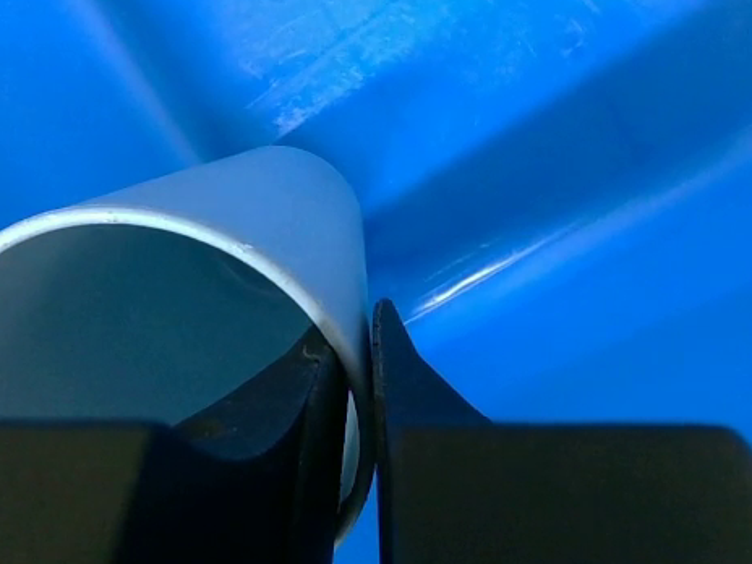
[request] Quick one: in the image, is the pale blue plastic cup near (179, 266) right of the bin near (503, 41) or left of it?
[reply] left
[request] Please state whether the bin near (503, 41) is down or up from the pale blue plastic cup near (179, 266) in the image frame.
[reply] up
